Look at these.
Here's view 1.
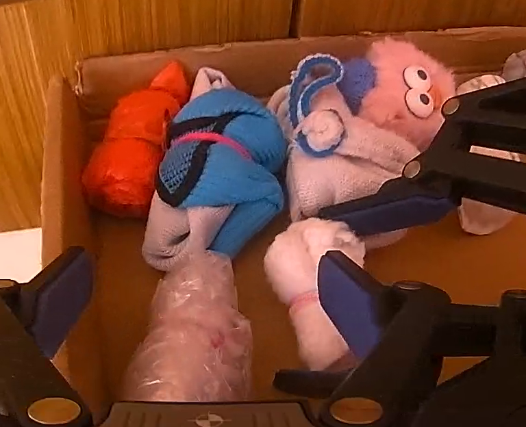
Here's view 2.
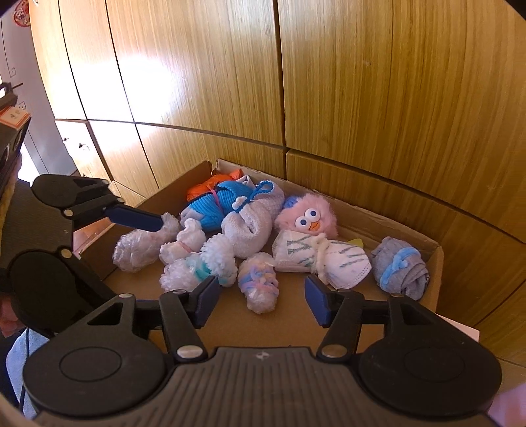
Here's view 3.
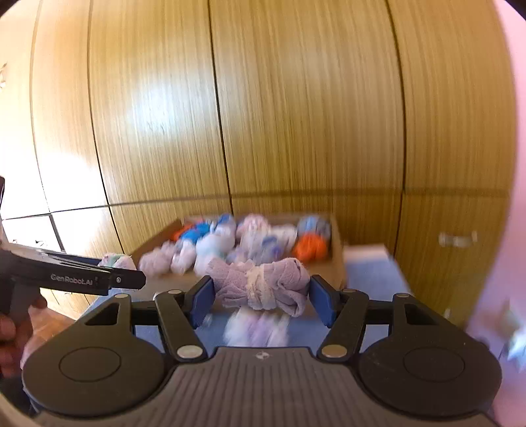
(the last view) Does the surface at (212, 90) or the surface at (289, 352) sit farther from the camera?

Given the surface at (212, 90) and the surface at (289, 352), the farther one from the lens is the surface at (212, 90).

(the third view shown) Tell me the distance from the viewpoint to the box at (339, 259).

The camera depth at the box at (339, 259) is 11.1 in.

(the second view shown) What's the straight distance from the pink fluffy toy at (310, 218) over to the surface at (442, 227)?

distance from the pink fluffy toy at (310, 218) to the surface at (442, 227) is roughly 5.1 in

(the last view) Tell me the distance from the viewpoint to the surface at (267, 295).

The z-distance from the camera to the surface at (267, 295) is 4.4 in.

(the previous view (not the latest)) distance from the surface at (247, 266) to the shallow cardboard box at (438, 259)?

The actual distance between the surface at (247, 266) and the shallow cardboard box at (438, 259) is close to 6.7 in.

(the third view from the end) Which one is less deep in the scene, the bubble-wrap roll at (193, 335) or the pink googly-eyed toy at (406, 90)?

Comparing how far the bubble-wrap roll at (193, 335) and the pink googly-eyed toy at (406, 90) are from the camera, the nearer is the bubble-wrap roll.

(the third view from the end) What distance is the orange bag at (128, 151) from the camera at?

From the look of it, the orange bag at (128, 151) is 8.6 in from the camera.

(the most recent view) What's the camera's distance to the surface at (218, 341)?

The camera is separated from the surface at (218, 341) by 9.0 in.

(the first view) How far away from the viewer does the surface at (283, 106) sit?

From where the picture was taken, the surface at (283, 106) is about 9.1 in away.

